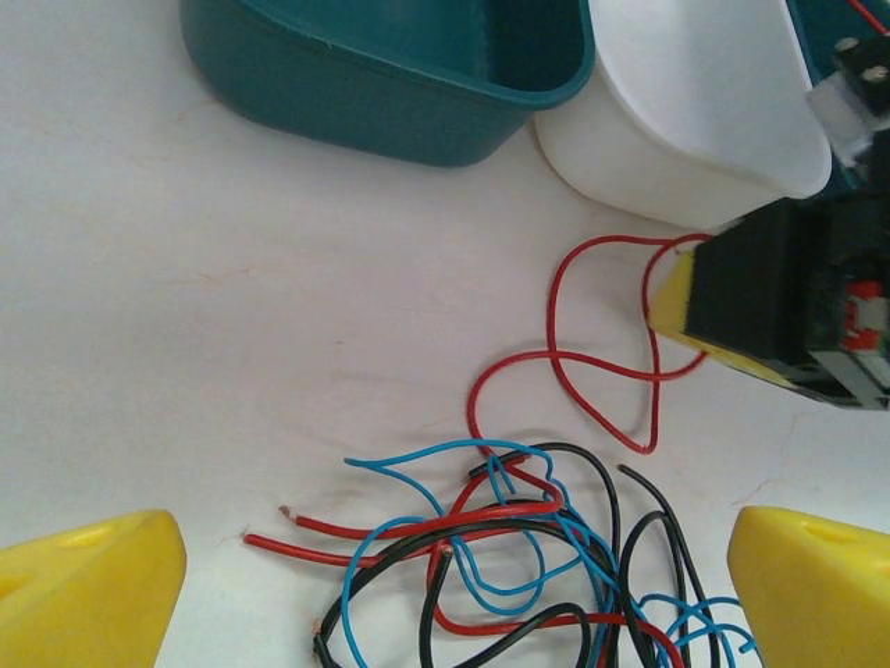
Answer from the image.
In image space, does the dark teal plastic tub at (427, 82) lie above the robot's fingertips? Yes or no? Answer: yes
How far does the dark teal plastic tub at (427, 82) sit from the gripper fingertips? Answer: 15.1 cm
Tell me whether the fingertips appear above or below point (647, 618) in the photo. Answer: above
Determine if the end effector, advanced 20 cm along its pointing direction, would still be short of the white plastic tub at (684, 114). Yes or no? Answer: yes
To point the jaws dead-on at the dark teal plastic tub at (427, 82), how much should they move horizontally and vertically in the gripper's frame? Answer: 0.9 cm left and 6.8 cm up
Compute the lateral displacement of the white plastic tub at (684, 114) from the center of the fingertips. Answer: 15.3 cm right
